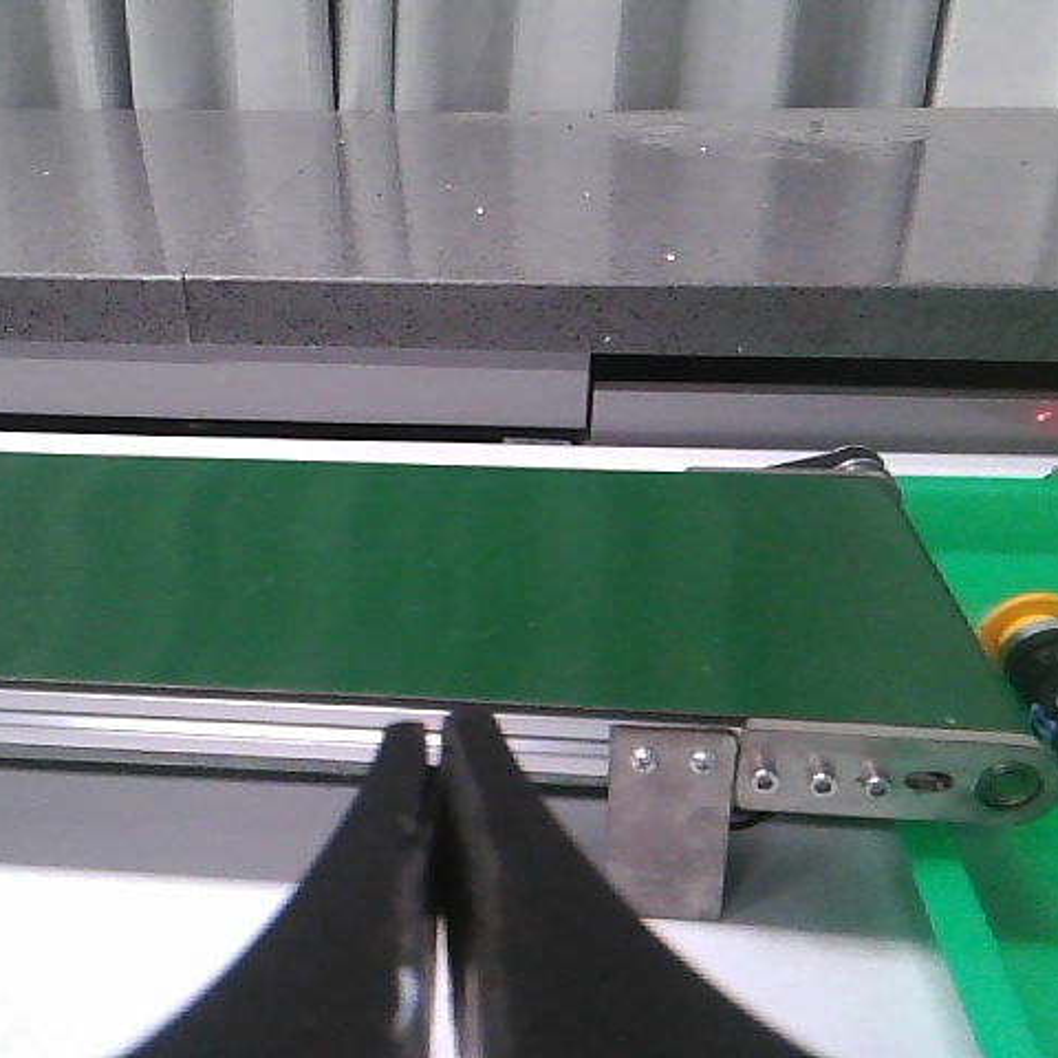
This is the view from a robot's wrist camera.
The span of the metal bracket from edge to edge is 0.033 meters.
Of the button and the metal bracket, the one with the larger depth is the button.
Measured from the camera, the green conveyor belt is 0.354 meters away.
